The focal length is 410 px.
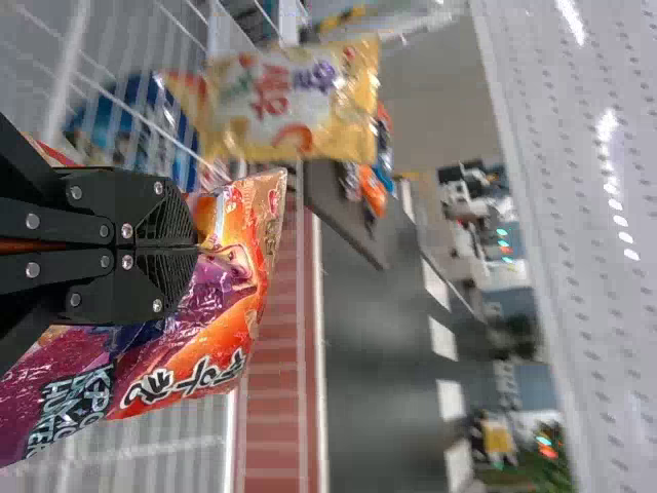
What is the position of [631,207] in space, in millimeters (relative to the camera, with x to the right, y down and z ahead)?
(260, -32, 349)

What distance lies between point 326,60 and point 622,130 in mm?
331

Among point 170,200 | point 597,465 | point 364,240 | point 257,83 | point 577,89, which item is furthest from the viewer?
point 364,240

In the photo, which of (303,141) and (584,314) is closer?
(584,314)

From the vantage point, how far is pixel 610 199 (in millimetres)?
358

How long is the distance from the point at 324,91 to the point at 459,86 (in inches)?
64.32

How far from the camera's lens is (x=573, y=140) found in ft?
1.275

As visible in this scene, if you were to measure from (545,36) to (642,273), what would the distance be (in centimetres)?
27.3

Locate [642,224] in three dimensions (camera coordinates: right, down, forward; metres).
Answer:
(0.263, -0.017, 0.341)

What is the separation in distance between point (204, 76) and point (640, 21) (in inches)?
19.81

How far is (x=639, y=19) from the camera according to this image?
15.72 inches

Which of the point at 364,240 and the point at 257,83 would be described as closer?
the point at 257,83

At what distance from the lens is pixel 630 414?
0.995 ft

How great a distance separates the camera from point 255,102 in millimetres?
488

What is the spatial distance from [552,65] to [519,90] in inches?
1.62

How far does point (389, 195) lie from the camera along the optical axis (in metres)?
1.838

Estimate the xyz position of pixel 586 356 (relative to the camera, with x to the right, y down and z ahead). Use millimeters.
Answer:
(207, 92, 328)

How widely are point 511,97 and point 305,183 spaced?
2.899ft

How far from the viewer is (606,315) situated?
1.088ft

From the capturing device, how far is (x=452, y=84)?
1.895 metres

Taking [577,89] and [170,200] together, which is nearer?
[170,200]

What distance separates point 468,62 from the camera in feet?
5.848

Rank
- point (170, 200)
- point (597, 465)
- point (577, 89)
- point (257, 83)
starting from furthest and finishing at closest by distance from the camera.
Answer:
point (257, 83) → point (577, 89) → point (597, 465) → point (170, 200)
